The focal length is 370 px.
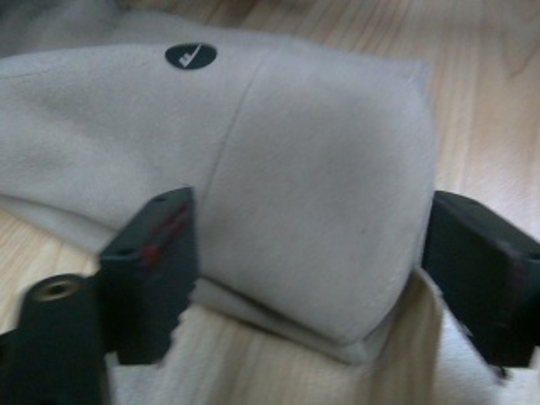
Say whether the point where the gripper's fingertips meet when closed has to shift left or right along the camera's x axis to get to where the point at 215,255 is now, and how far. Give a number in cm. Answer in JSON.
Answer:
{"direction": "left", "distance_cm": 2.5}

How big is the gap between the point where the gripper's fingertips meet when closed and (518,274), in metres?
0.061

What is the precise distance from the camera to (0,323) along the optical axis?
11.4 cm

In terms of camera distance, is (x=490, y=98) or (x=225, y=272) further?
(x=490, y=98)

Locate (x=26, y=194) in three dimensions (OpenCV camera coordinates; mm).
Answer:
(-72, -2, 108)

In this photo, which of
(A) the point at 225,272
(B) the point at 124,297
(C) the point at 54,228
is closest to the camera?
(B) the point at 124,297

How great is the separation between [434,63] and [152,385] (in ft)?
0.485

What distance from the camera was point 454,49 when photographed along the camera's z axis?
143 mm

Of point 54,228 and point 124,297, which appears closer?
point 124,297

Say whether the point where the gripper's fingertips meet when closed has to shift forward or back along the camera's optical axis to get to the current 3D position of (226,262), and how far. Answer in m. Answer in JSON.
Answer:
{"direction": "back", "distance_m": 0.025}

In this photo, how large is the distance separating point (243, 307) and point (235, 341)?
0.037 ft

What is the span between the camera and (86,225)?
10.6 centimetres

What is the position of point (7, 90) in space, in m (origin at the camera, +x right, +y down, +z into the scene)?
(-0.073, -0.031, 0.103)

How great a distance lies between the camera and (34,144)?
0.338ft

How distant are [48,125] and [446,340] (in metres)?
0.124

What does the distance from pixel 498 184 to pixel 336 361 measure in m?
0.076

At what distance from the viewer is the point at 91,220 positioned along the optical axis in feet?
0.342

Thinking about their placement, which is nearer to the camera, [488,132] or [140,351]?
[140,351]

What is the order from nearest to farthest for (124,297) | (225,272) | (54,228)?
1. (124,297)
2. (225,272)
3. (54,228)

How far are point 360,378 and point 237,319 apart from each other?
0.120 ft

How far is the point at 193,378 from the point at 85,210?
55 millimetres

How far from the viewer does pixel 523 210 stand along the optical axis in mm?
111

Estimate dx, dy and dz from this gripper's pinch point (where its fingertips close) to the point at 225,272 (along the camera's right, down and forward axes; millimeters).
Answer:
(-23, 9, -24)

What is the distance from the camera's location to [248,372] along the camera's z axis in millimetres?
100

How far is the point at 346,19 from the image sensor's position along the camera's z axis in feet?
0.513

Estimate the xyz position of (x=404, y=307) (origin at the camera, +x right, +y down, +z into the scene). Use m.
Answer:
(0.037, 0.029, 0.099)

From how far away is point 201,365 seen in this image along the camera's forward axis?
0.102 m
